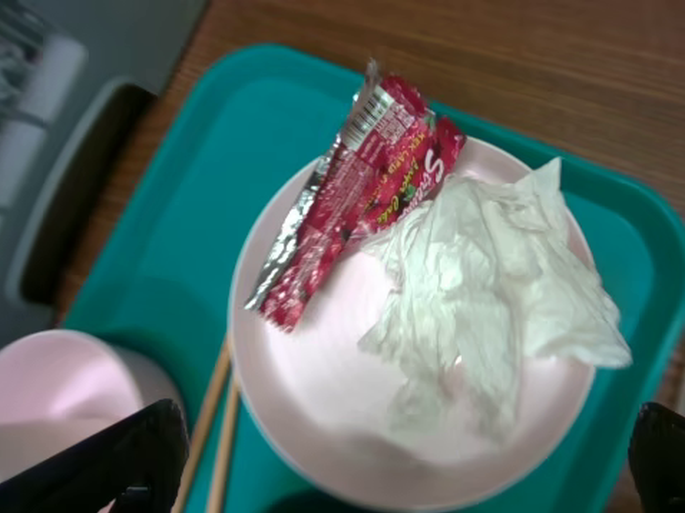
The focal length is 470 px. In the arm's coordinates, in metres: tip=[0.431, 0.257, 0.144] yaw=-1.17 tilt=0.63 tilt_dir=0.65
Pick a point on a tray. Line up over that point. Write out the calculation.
Tray: pixel (261, 115)
Where the gripper would land: (457, 377)
Gap right in the image ≈ -0.120 m
Gap up in the image ≈ 0.155 m
Image right, in the arm's axes = (cos(yaw), sin(yaw)) = (cos(-1.17), sin(-1.17)) = (0.390, -0.921)
Image up, in the arm's axes = (-sin(yaw), cos(yaw)) = (0.921, 0.390)
Move = gap right * image right + gap up * image up = -0.120 * (0.390, -0.921) + 0.155 * (0.921, 0.390) = (0.096, 0.171) m
Goal = tip + move = (0.431, 0.257) + (0.096, 0.171) = (0.527, 0.428) m
Length of the move = sqrt(0.096^2 + 0.171^2) = 0.196 m
Lined up before moving (within 0.02 m)? 0.196 >= 0.02, so no
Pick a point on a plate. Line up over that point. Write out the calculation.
Plate: pixel (318, 387)
Where the gripper would land: (457, 377)
Gap right in the image ≈ -0.073 m
Gap up in the image ≈ -0.007 m
Image right, in the arm's axes = (cos(yaw), sin(yaw)) = (cos(-1.17), sin(-1.17)) = (0.390, -0.921)
Image up, in the arm's axes = (-sin(yaw), cos(yaw)) = (0.921, 0.390)
Move = gap right * image right + gap up * image up = -0.073 * (0.390, -0.921) + (-0.007) * (0.921, 0.390) = (-0.035, 0.065) m
Goal = tip + move = (0.431, 0.257) + (-0.035, 0.065) = (0.396, 0.322) m
Length of the move = sqrt((-0.035)^2 + 0.065^2) = 0.074 m
Lined up before moving (within 0.02 m)? 0.074 >= 0.02, so no
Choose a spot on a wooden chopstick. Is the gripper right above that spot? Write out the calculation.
Wooden chopstick: pixel (224, 363)
Where the gripper would land: (457, 377)
Gap right in the image ≈ -0.131 m
Gap up in the image ≈ 0.003 m
Image right, in the arm's axes = (cos(yaw), sin(yaw)) = (cos(-1.17), sin(-1.17)) = (0.390, -0.921)
Image up, in the arm's axes = (-sin(yaw), cos(yaw)) = (0.921, 0.390)
Move = gap right * image right + gap up * image up = -0.131 * (0.390, -0.921) + 0.003 * (0.921, 0.390) = (-0.048, 0.122) m
Goal = tip + move = (0.431, 0.257) + (-0.048, 0.122) = (0.383, 0.379) m
Length of the move = sqrt((-0.048)^2 + 0.122^2) = 0.131 m
Lined up (within 0.02 m)? 0.131 >= 0.02, so no
